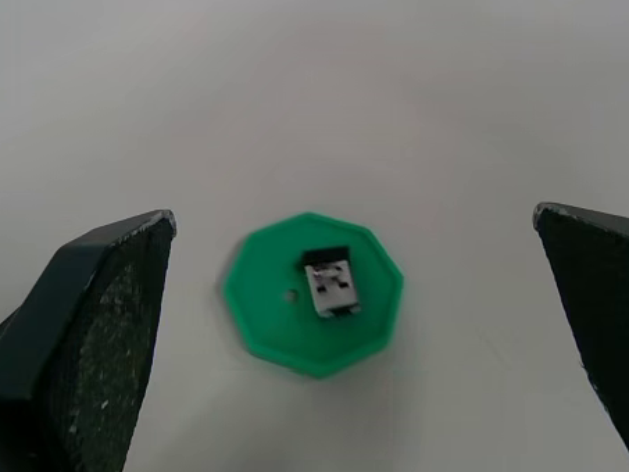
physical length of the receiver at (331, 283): 2.0 cm.
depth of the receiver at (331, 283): 15.5 cm.
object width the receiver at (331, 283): 1.3 cm.
